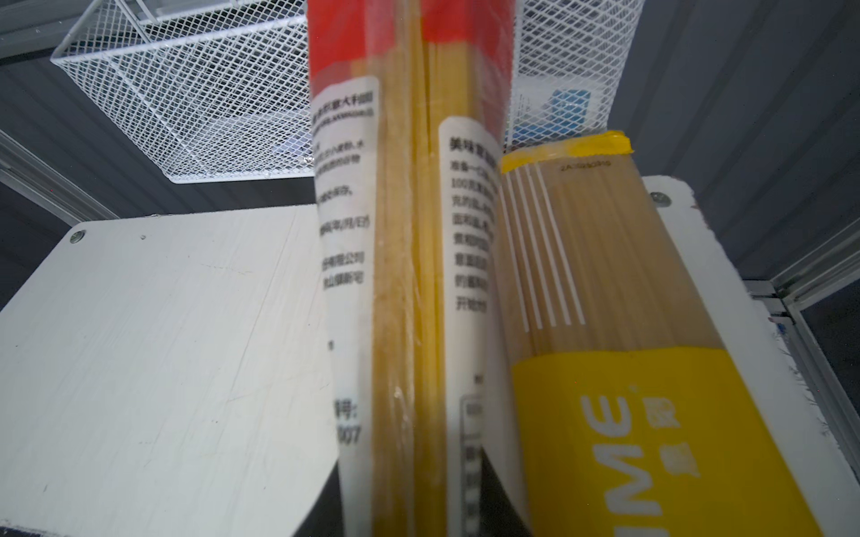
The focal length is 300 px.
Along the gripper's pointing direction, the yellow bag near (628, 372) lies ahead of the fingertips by 21 mm.
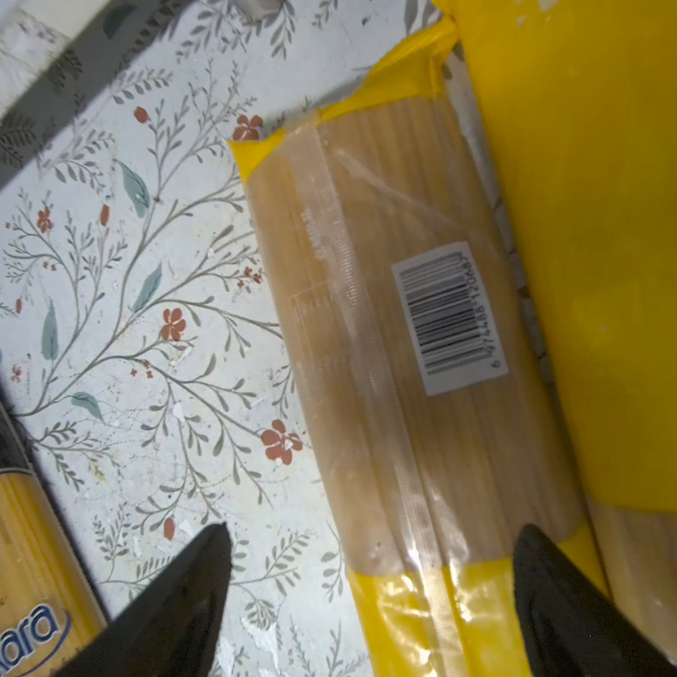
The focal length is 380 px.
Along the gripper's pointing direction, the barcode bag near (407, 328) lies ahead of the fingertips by 40 mm.
